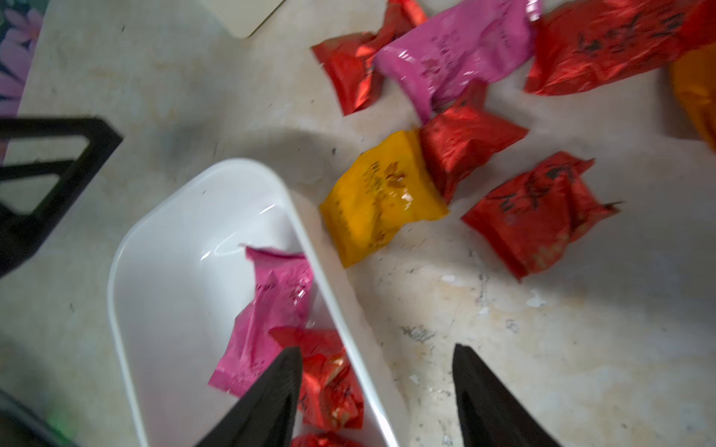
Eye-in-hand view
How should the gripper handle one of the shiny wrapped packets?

Grip gently to avoid tearing it

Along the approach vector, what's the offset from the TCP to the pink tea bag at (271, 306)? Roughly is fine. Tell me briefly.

0.07 meters ahead.

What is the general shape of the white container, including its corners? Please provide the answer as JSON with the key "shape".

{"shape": "rectangular with rounded corners"}

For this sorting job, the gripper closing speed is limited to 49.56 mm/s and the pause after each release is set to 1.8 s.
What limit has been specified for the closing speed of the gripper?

49.56 mm/s

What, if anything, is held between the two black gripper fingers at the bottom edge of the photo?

Nothing

